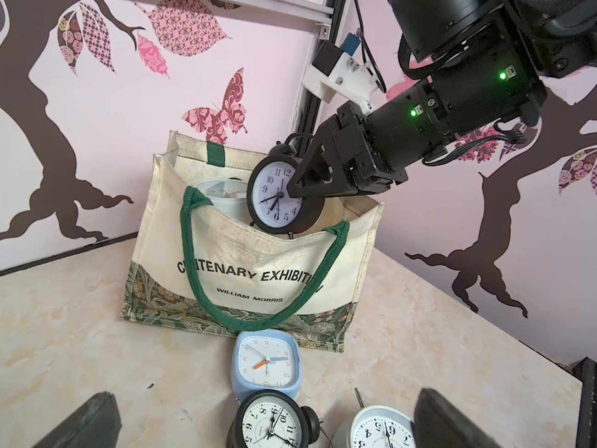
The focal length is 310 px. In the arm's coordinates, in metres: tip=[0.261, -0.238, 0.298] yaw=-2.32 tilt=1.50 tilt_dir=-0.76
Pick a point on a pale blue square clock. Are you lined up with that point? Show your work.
Pale blue square clock: at (266, 366)
Where the gripper would land if lowered straight down: below the image
Gap right in the image ≈ 0.049 m
Gap up in the image ≈ 0.213 m
Image right, in the arm's axes = (cos(yaw), sin(yaw)) = (cos(-2.32), sin(-2.32)) = (-0.681, -0.732)
Image up, in the arm's axes = (-sin(yaw), cos(yaw)) = (0.732, -0.681)
Move = gap right * image right + gap up * image up = 0.049 * (-0.681, -0.732) + 0.213 * (0.732, -0.681) = (0.123, -0.181) m
Goal = tip + move = (0.261, -0.238) + (0.123, -0.181) = (0.384, -0.419) m
Distance to move = sqrt(0.123^2 + (-0.181)^2) = 0.219 m
Lined up (within 0.02 m)? 0.219 >= 0.02, so no
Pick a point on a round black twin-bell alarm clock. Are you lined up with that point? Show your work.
Round black twin-bell alarm clock: at (274, 198)
Where the gripper would land if lowered straight down: below the image
Gap right in the image ≈ 0.026 m
Gap up in the image ≈ 0.279 m
Image right, in the arm's axes = (cos(yaw), sin(yaw)) = (cos(-2.32), sin(-2.32)) = (-0.681, -0.732)
Image up, in the arm's axes = (-sin(yaw), cos(yaw)) = (0.732, -0.681)
Move = gap right * image right + gap up * image up = 0.026 * (-0.681, -0.732) + 0.279 * (0.732, -0.681) = (0.187, -0.209) m
Goal = tip + move = (0.261, -0.238) + (0.187, -0.209) = (0.448, -0.447) m
Distance to move = sqrt(0.187^2 + (-0.209)^2) = 0.280 m
Lined up (within 0.02 m)? 0.280 >= 0.02, so no
